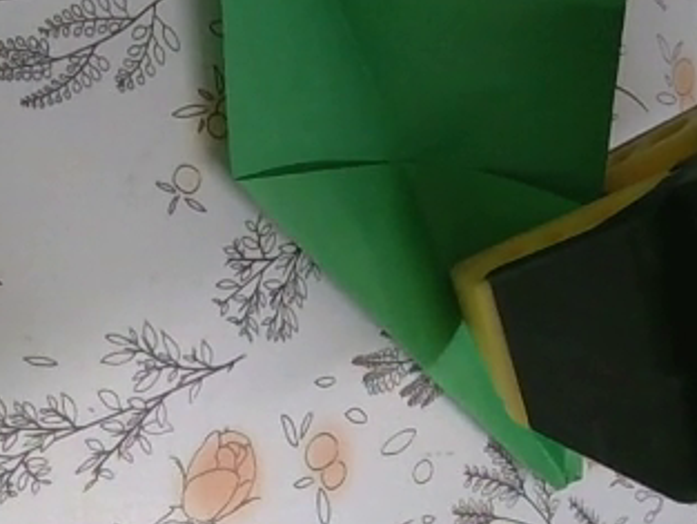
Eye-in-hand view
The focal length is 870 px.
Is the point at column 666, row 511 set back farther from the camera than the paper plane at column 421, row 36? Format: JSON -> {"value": true}
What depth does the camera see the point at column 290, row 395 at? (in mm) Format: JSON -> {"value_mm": 178}
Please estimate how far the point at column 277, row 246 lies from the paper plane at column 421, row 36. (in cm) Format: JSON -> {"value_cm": 5}
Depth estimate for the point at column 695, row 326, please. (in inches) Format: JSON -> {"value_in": 6}
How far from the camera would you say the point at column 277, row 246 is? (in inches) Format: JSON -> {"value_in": 7}
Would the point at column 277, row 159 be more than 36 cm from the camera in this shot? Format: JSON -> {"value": false}
